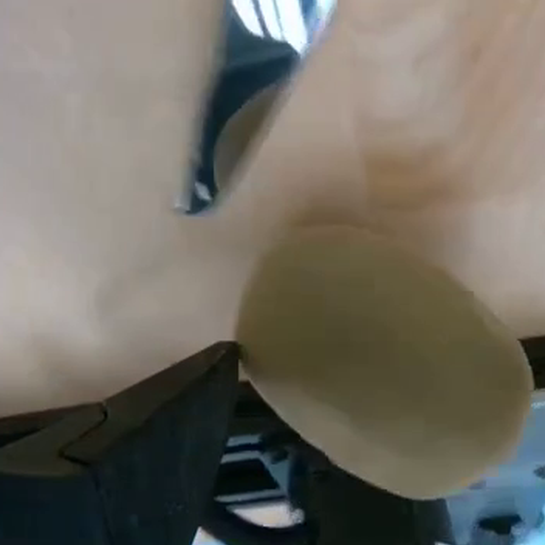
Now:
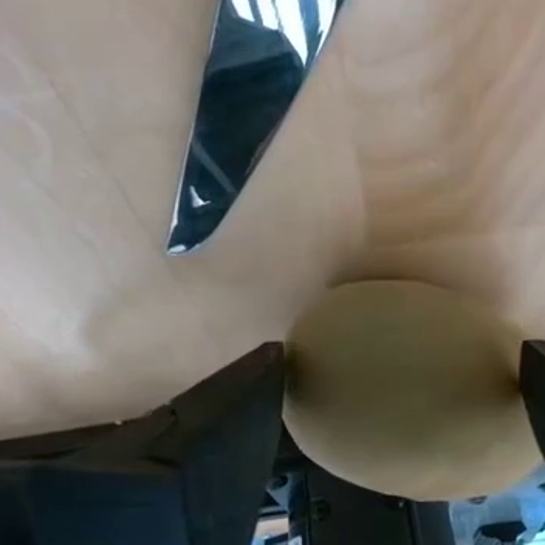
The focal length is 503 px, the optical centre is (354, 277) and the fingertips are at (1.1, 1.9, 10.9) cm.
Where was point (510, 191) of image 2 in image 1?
[499, 158]
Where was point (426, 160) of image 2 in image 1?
[422, 125]
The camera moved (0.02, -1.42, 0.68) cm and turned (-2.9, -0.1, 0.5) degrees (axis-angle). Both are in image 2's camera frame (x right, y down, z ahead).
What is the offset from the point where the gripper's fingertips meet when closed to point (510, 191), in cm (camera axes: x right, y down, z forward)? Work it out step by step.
Same point in image 1: (499, 158)
Lens distortion: small
With the camera's turn undone = (499, 158) rotated by (2.9, 0.1, -0.5) degrees = (501, 129)
Parallax in y = 129 - 191 = -62 px
Pixels from centre = 129 - 277 = -148 px
Depth = (focal length · move down - pixels from centre · move ahead) / parallax = (503 · (-1.42) - (-148) · 0.68) / (-62) = (-714.26 - (-100.64)) / (-62) = -613.62 / (-62) = 9.9 cm
Right of the camera = (x - centre x) · depth / focal length = (510 - 354) · 9.9 / 503 = 3.1 cm
Down from the camera = (y - centre y) · depth / focal length = (191 - 277) · 9.9 / 503 = -1.7 cm
From the fingertips = (right, down, depth) - fingertips = (3.1, -1.7, 9.9) - (1.1, 1.9, 10.9) = (2.0, -3.6, -1.0) cm
If I closed now, would that point be between the fingertips? no
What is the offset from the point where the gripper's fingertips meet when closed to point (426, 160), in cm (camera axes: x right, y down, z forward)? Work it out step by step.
Same point in image 1: (422, 125)
Lens distortion: small
With the camera's turn undone = (422, 125) rotated by (2.9, 0.1, -0.5) degrees = (423, 96)
Parallax in y = 96 - 160 = -64 px
Pixels from centre = 96 - 277 = -181 px
Depth = (focal length · move down - pixels from centre · move ahead) / parallax = (503 · (-1.42) - (-181) · 0.68) / (-64) = (-714.26 - (-123.08)) / (-64) = -591.18 / (-64) = 9.2 cm
Right of the camera = (x - centre x) · depth / focal length = (426 - 354) · 9.2 / 503 = 1.3 cm
Down from the camera = (y - centre y) · depth / focal length = (160 - 277) · 9.2 / 503 = -2.1 cm
From the fingertips = (right, down, depth) - fingertips = (1.3, -2.1, 9.2) - (1.1, 1.9, 10.9) = (0.2, -4.0, -1.7) cm
If I closed now, would that point be between the fingertips? no
